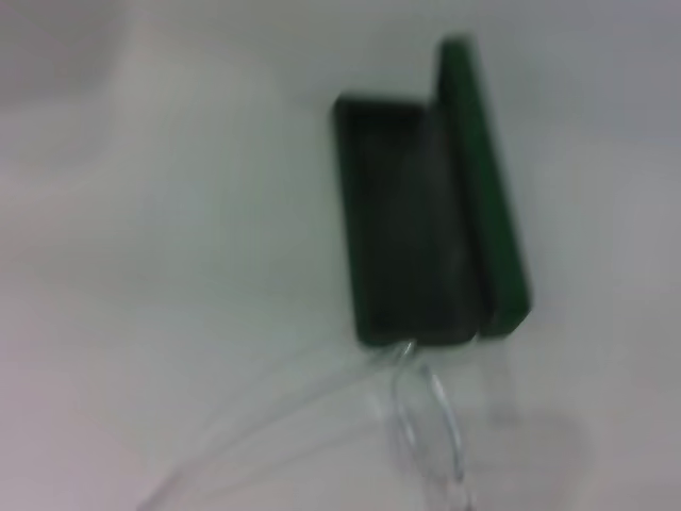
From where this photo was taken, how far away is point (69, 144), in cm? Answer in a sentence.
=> Its depth is about 34.9 centimeters.
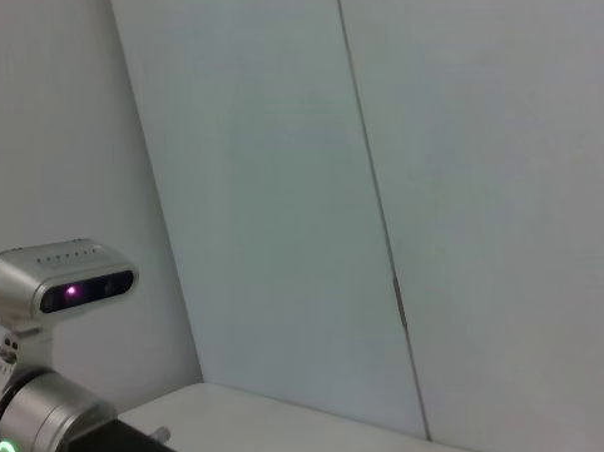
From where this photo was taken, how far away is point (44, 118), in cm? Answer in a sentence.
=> Its depth is about 91.1 centimeters.
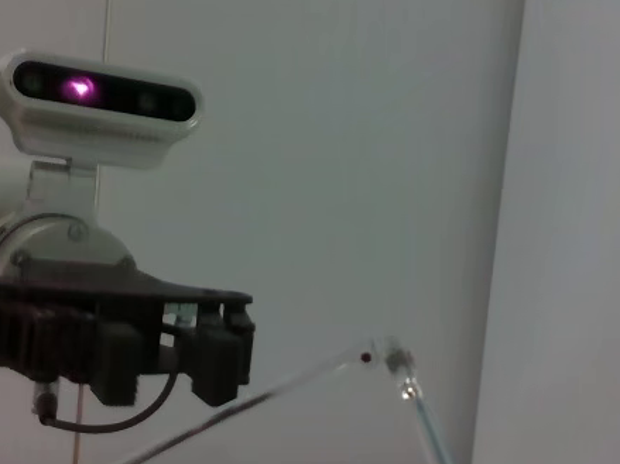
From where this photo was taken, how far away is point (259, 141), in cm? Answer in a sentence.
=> Its depth is about 75.5 centimeters.
